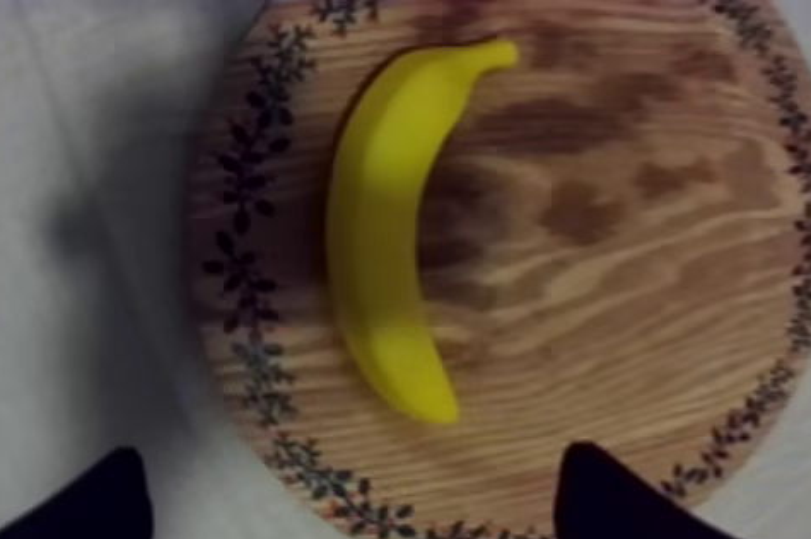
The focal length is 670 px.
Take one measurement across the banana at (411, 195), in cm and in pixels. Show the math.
Actual size ≈ 12.5 cm
Edges: (378, 393), (437, 47)
Apparent size = √((437 − 378)² + (393 − 47)²) = 351 px
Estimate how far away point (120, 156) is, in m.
0.222
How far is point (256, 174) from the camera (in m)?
0.227
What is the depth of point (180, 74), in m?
0.217
